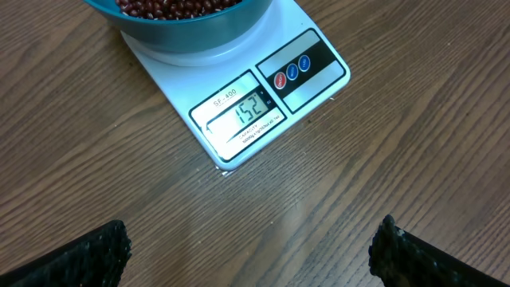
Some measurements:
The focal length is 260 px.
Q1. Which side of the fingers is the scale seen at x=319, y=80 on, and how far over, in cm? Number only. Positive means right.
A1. 5.8

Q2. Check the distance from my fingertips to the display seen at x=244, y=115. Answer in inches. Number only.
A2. 5.6

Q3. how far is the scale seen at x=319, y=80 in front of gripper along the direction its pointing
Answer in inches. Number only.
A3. 6.6

